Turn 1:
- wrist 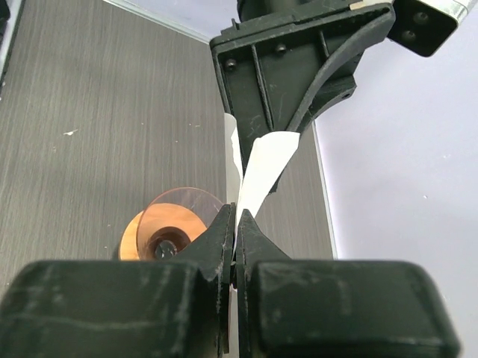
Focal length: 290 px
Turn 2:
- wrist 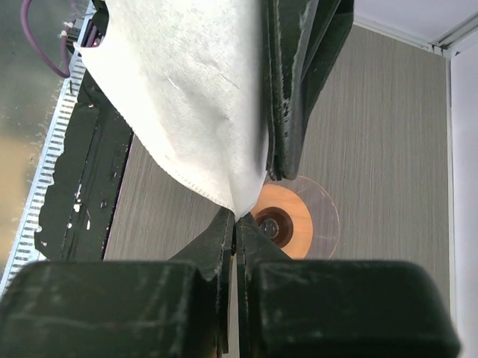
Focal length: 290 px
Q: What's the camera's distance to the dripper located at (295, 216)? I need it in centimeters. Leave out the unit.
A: 41.0
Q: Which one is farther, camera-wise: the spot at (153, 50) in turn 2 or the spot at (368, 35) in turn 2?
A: spot at (368, 35) in turn 2
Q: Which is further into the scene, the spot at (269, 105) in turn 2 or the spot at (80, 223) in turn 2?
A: spot at (80, 223) in turn 2
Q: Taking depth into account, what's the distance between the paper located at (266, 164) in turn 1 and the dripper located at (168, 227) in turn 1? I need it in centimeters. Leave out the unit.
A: 24.8
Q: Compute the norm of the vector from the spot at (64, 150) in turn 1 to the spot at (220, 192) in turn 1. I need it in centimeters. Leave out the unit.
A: 28.9
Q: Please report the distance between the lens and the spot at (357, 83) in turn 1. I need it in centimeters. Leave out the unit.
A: 78.0
